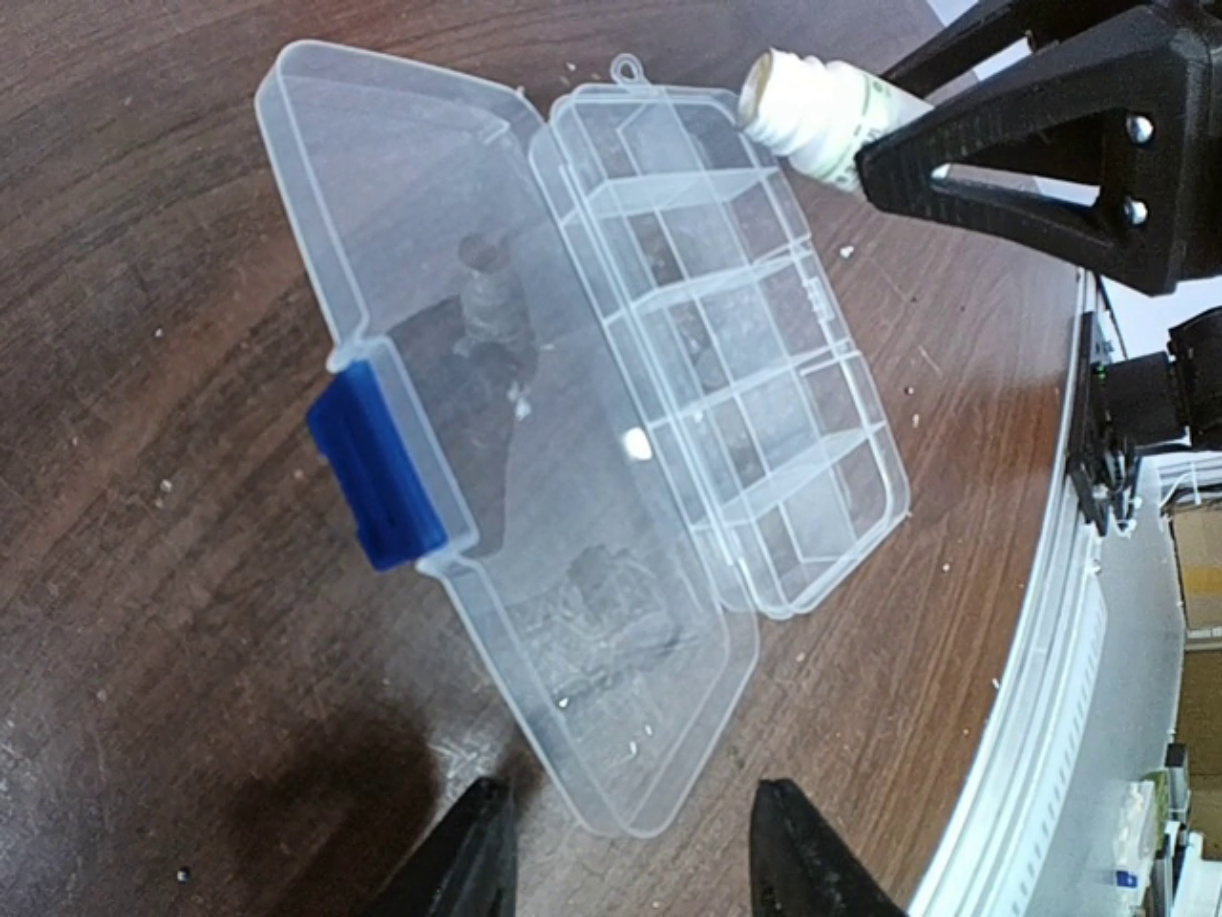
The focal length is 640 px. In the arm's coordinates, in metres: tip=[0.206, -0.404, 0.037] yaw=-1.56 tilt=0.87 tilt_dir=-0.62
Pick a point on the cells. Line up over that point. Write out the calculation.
Cells: pixel (736, 363)
Spot straight below the gripper: (562, 782)
Offset right in the image ≈ 0.043 m
Offset up in the image ≈ 0.094 m
Image right, in the arm's axes = (cos(yaw), sin(yaw)) = (cos(-1.56), sin(-1.56)) = (0.011, -1.000)
Image up, in the arm's axes = (-sin(yaw), cos(yaw)) = (1.000, 0.011)
Move = offset right × image right + offset up × image up = 0.043 × (0.011, -1.000) + 0.094 × (1.000, 0.011) = (0.094, -0.042) m
Goal = tip + move = (0.206, -0.404) + (0.094, -0.042) = (0.300, -0.446) m
Distance to move = √(0.094² + (-0.042)²) = 0.103 m
Lined up before moving (within 0.02 m)? 0.103 ≥ 0.02, so no
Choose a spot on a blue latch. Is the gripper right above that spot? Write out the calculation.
Blue latch: pixel (375, 469)
Spot straight below the gripper: (562, 782)
Offset right in the image ≈ -0.044 m
Offset up in the image ≈ 0.047 m
Image right, in the arm's axes = (cos(yaw), sin(yaw)) = (cos(-1.56), sin(-1.56)) = (0.011, -1.000)
Image up, in the arm's axes = (-sin(yaw), cos(yaw)) = (1.000, 0.011)
Move = offset right × image right + offset up × image up = -0.044 × (0.011, -1.000) + 0.047 × (1.000, 0.011) = (0.047, 0.045) m
Goal = tip + move = (0.206, -0.404) + (0.047, 0.045) = (0.253, -0.359) m
Distance to move = √(0.047² + 0.045²) = 0.065 m
Lined up (within 0.02 m)? 0.065 ≥ 0.02, so no
